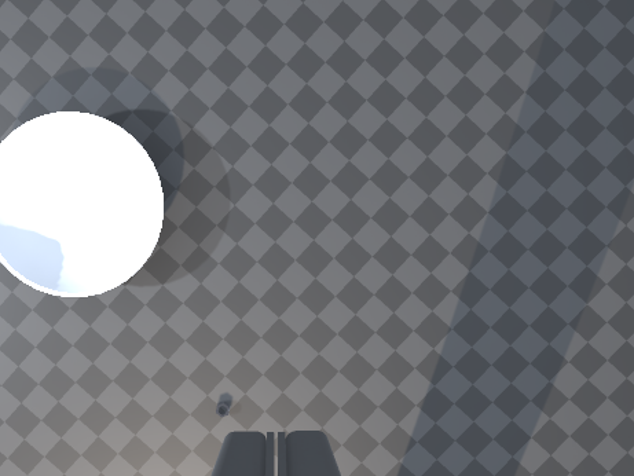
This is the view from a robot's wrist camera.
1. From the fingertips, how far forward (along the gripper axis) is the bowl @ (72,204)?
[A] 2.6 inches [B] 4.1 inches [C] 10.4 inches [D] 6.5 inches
[C]
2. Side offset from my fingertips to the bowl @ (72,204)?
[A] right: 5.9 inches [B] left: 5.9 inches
[B]
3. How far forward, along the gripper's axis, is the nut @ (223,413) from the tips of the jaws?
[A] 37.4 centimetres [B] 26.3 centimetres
[B]
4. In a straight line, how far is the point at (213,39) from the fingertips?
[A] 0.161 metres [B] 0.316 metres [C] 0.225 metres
[B]
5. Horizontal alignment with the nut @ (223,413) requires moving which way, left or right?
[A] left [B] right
[A]
